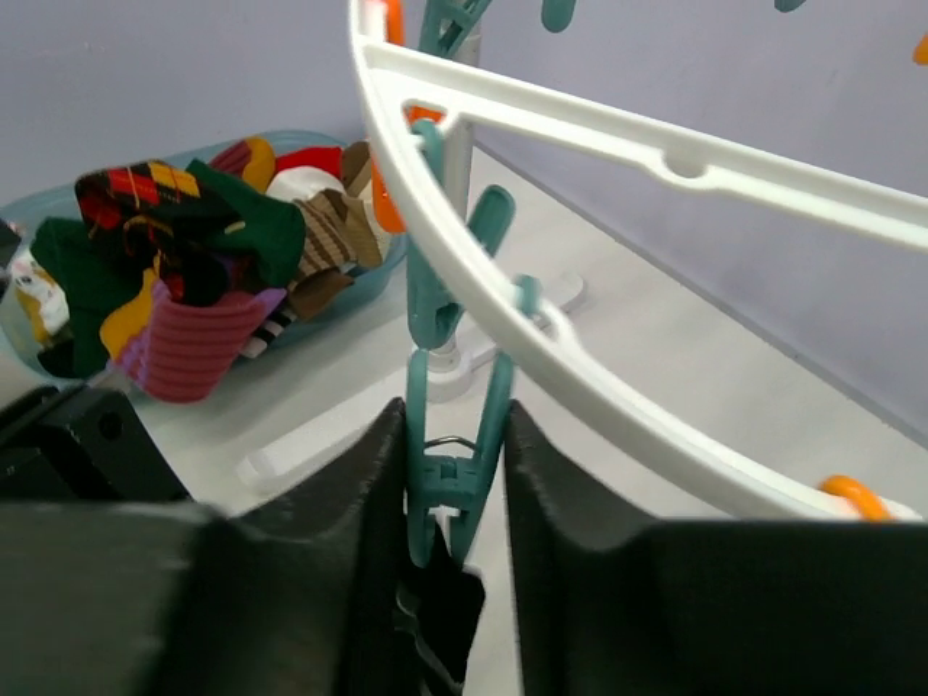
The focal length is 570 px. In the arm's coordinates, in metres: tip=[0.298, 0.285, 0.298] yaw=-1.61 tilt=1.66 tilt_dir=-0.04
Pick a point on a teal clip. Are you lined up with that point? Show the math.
Teal clip: at (440, 482)
Going straight down, the gripper lands at: (455, 415)
Error right in the image: about -0.004 m
Error up in the image: about -0.023 m
Image right, in the arm's axes = (cos(yaw), sin(yaw)) = (cos(-1.61), sin(-1.61)) = (-0.039, -0.999)
Image up, in the arm's axes = (-sin(yaw), cos(yaw)) = (0.999, -0.039)
Move = error right * image right + error up * image up = -0.004 * (-0.039, -0.999) + (-0.023) * (0.999, -0.039) = (-0.023, 0.005) m
Goal = tip + move = (0.298, 0.285) + (-0.023, 0.005) = (0.275, 0.290) m
Length of the move = sqrt((-0.023)^2 + 0.005^2) = 0.024 m
Lined up (within 0.02 m)? 0.024 >= 0.02, so no
